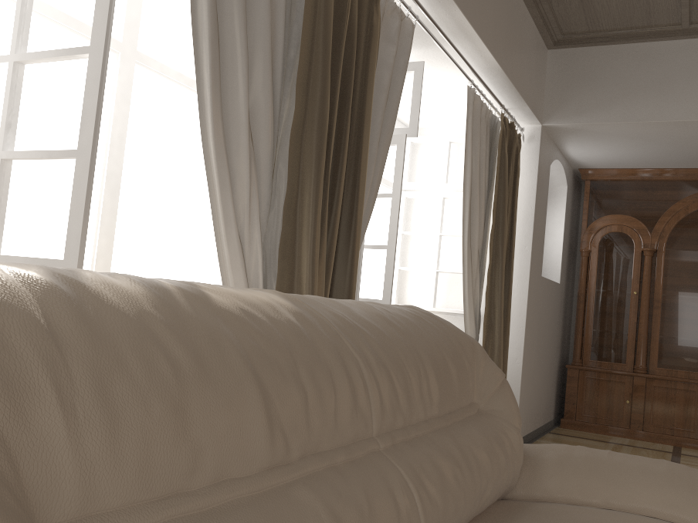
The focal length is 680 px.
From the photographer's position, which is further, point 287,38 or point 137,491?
point 287,38

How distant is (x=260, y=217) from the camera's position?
2.20 meters

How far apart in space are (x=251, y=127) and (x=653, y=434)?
4.81m

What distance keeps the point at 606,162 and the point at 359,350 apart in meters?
5.16

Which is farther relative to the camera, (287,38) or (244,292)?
(287,38)

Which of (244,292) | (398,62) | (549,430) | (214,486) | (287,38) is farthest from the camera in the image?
(549,430)

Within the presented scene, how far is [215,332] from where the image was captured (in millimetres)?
871

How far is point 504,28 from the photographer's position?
12.7 ft

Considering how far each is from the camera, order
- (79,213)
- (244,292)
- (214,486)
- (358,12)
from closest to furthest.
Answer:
(214,486)
(244,292)
(79,213)
(358,12)

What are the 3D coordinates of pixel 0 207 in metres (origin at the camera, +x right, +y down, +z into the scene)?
(-0.95, -0.15, 1.89)

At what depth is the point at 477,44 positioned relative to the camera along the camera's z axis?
356 centimetres

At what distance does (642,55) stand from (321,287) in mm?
3474

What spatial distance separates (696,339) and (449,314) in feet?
7.30

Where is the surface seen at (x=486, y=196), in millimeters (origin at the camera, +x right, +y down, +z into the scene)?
(874, -414, 4323)

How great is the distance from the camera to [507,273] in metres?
4.61

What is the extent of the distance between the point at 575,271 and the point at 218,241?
5244 millimetres

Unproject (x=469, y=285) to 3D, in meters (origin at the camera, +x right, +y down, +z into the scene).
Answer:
(0.74, 0.14, 4.16)

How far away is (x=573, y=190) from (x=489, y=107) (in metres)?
1.99

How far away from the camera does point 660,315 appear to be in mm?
5703

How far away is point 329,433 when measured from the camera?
3.25 ft

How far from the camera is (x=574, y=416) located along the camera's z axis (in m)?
5.88

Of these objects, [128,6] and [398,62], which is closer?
[128,6]

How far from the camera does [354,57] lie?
8.17 feet
